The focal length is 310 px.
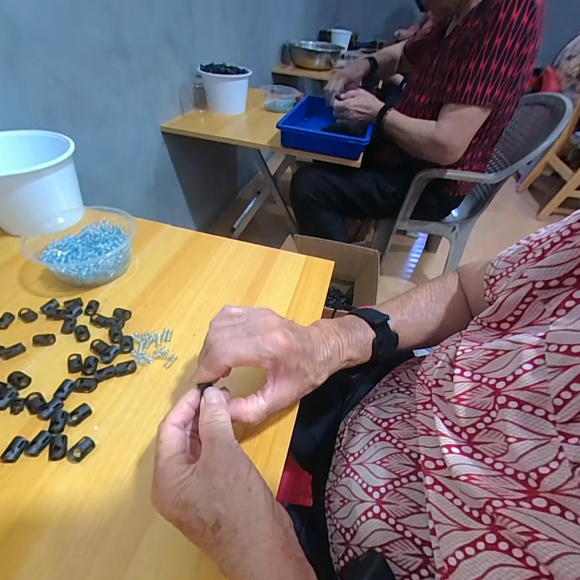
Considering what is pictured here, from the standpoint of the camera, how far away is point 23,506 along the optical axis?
10.02 inches

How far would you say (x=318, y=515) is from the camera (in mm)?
393

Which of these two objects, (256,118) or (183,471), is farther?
(256,118)

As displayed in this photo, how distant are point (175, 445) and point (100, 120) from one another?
801 mm

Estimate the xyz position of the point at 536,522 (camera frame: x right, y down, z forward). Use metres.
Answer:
(0.131, 0.123, 0.164)

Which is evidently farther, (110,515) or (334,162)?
(334,162)

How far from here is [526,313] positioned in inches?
8.78

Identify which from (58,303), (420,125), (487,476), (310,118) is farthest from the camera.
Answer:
(310,118)

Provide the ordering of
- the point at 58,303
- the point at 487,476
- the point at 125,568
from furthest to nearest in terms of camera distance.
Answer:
the point at 58,303
the point at 125,568
the point at 487,476

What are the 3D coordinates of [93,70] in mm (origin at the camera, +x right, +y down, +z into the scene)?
(-422, -471, 664)

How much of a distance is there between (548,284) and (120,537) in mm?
369

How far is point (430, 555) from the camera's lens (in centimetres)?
22.4

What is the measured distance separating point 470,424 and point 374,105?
854 mm

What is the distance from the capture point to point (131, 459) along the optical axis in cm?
28.4

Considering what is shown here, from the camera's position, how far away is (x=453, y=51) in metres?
0.712

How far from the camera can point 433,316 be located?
1.118 feet

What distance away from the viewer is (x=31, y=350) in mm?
354

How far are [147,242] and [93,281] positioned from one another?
0.402 feet

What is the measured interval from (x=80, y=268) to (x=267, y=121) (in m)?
0.806

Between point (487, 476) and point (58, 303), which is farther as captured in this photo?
point (58, 303)

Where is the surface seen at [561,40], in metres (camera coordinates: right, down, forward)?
(1.620, -1.486, 1.842)

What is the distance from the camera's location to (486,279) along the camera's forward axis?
0.305m

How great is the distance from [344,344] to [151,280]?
30.6cm
